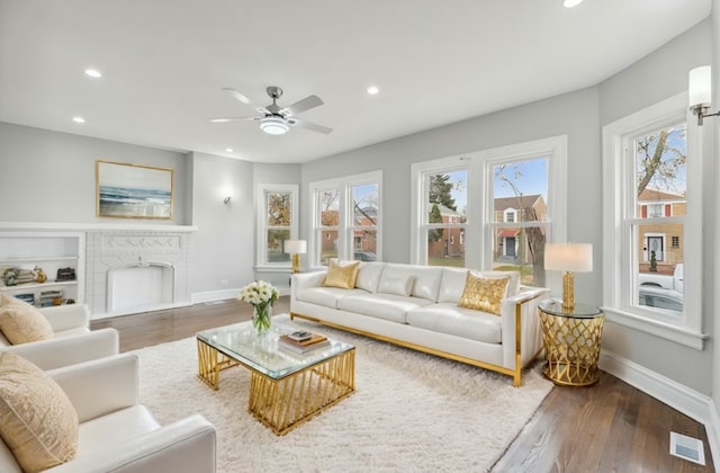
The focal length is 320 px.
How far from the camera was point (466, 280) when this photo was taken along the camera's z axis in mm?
3613

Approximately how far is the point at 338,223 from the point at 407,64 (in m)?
3.61

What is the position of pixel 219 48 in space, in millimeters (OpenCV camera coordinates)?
(-1128, -1509, 2613)

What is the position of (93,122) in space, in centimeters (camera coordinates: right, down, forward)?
(-352, -151, 429)

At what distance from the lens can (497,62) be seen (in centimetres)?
283

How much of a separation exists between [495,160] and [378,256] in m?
2.28

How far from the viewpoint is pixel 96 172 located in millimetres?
5047

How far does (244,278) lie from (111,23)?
4848mm

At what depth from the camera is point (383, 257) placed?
207 inches

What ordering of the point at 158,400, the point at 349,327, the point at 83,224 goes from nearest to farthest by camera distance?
the point at 158,400 → the point at 349,327 → the point at 83,224

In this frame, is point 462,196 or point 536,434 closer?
point 536,434

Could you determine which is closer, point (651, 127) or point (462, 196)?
point (651, 127)

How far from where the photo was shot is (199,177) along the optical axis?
589 centimetres

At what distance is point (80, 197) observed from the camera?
493cm

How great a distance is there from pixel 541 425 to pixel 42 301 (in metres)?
6.06

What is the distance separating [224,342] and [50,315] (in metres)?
1.48

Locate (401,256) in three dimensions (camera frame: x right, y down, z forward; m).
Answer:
(0.64, 0.30, 5.02)

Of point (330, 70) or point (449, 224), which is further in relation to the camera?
point (449, 224)

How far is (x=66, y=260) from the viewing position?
4.74 meters

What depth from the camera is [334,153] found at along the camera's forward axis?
6.02 meters

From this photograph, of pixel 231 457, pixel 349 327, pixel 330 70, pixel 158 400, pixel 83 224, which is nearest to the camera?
pixel 231 457

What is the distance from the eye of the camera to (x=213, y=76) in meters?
3.05

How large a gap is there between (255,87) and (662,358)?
4.26 metres
